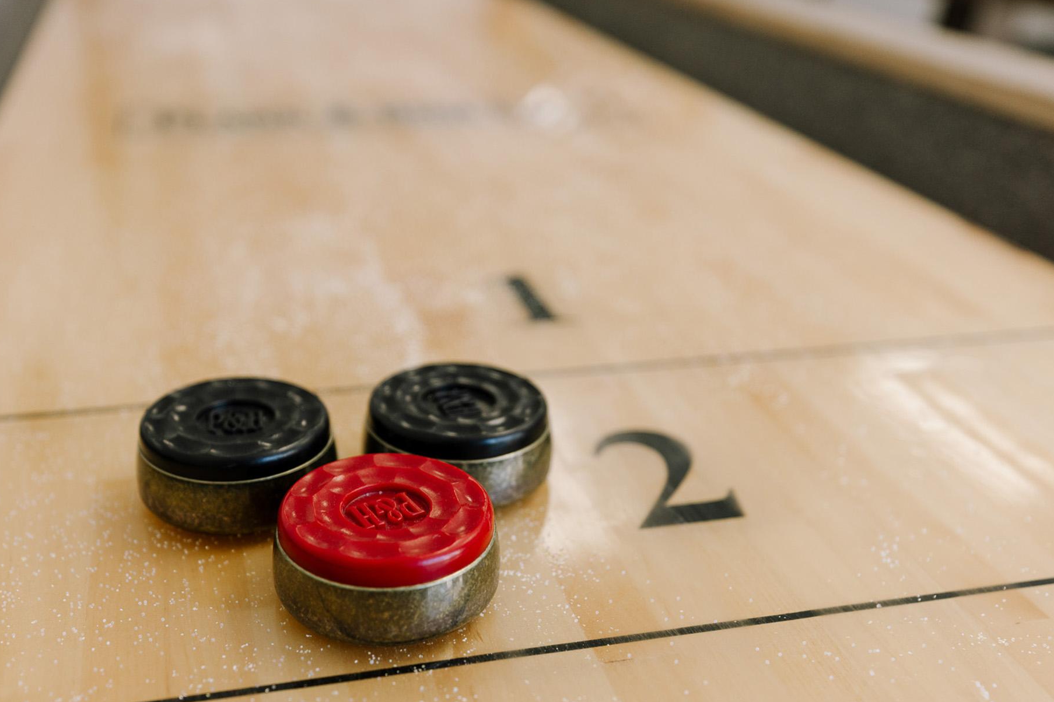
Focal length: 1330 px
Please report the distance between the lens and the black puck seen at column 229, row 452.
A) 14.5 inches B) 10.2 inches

A) 14.5 inches

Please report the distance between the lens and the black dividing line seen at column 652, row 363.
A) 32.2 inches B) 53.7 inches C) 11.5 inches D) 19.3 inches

D) 19.3 inches

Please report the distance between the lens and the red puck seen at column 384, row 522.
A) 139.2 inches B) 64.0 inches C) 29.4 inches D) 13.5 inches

D) 13.5 inches

